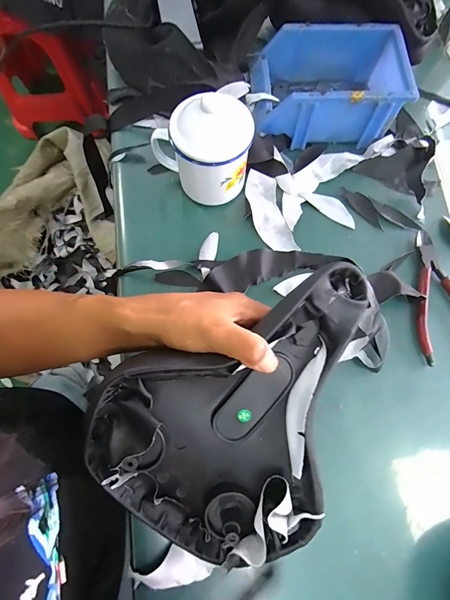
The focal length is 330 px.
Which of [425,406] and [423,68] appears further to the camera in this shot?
[423,68]

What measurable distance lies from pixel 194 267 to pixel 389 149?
295 mm

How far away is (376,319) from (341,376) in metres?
0.070

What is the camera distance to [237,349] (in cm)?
21.6

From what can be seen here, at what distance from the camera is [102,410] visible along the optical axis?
228mm

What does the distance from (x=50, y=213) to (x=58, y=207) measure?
0.027 m

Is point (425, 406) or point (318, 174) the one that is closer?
point (425, 406)

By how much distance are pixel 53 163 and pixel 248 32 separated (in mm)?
643

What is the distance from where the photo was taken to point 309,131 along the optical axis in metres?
0.405

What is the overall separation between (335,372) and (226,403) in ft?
0.474

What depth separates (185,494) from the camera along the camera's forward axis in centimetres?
26.3

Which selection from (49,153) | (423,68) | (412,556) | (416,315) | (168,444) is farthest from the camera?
(49,153)

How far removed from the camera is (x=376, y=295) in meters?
0.343

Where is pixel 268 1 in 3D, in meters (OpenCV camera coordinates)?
(0.057, -0.388, 0.424)

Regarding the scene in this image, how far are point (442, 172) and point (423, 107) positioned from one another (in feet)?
0.366

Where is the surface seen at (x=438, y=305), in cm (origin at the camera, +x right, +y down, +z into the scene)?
(24.0, 0.6, 36.6)

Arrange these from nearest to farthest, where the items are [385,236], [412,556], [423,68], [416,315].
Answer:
1. [412,556]
2. [416,315]
3. [385,236]
4. [423,68]

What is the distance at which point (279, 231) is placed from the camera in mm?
390

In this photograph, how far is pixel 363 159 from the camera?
0.420m

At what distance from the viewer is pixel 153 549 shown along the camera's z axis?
29.4 centimetres

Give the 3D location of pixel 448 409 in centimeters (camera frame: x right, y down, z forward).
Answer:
(22.4, 11.0, 32.7)

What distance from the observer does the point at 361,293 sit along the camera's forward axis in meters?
0.248

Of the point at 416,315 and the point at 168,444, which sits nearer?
the point at 168,444
